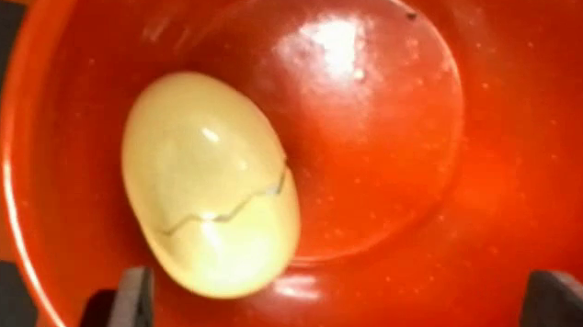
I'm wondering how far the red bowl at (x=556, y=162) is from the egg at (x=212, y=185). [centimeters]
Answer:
9.9 centimeters
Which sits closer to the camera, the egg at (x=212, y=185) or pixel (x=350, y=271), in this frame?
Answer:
the egg at (x=212, y=185)
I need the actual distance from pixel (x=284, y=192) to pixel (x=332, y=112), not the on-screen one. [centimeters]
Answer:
3.9 centimeters
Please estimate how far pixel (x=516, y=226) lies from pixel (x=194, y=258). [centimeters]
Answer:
9.8 centimeters
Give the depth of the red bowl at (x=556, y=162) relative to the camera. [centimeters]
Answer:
20.1 centimeters
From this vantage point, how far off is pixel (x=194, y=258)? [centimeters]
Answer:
17.4 centimeters
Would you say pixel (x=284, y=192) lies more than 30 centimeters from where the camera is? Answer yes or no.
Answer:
no
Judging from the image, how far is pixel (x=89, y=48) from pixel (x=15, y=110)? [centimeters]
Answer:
2.5 centimeters
